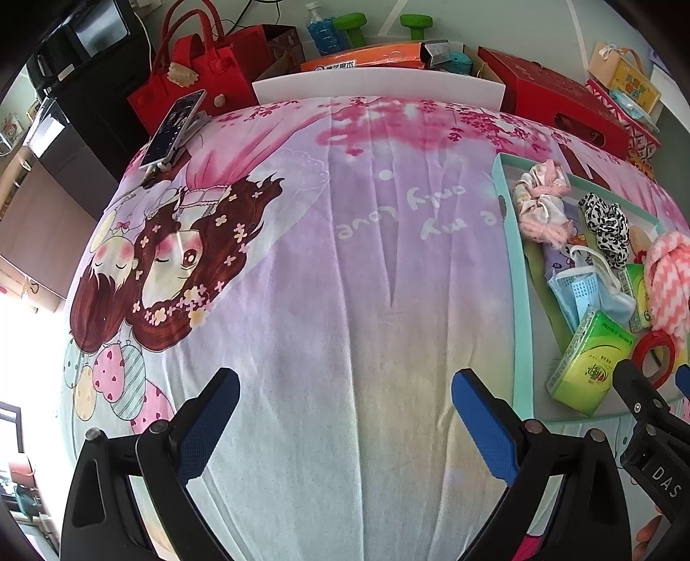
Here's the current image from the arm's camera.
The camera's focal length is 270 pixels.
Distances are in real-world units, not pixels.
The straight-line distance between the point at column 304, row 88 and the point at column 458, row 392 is 44.6 cm.
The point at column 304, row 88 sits 32.1 cm from the camera.
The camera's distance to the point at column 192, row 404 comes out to 7.8 cm.
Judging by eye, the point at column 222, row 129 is 30.9 cm from the camera.
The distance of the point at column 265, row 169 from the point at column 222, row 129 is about 16.2 cm.
